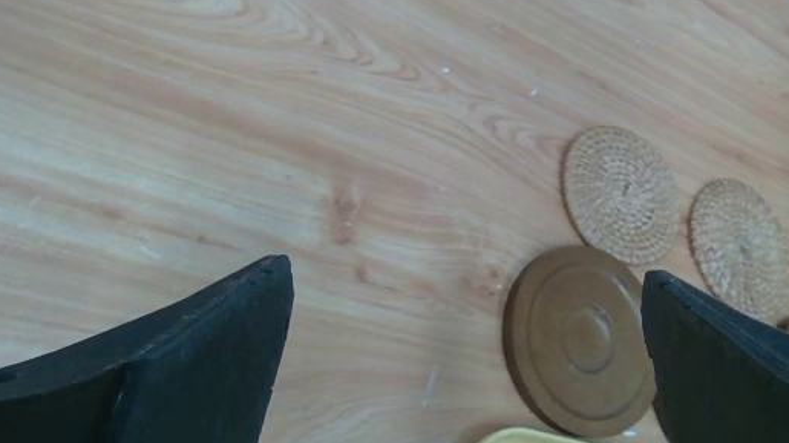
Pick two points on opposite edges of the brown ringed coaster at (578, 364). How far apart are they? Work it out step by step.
Actual size ~ 10.7 cm
Opposite edges: (562, 248), (590, 437)
Apparent size = sqrt((590 - 562)**2 + (437 - 248)**2) = 191 px
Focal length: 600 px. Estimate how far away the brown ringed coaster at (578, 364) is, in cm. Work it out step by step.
Distance from the camera = focal length * actual size / apparent size = 600 * 10.7 / 191 = 33.6 cm
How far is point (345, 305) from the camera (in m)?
0.292
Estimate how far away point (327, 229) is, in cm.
29.9
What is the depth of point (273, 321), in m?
0.137
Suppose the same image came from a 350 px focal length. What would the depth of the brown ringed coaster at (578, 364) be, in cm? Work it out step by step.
Distance from the camera = focal length * actual size / apparent size = 350 * 10.7 / 191 = 19.6 cm
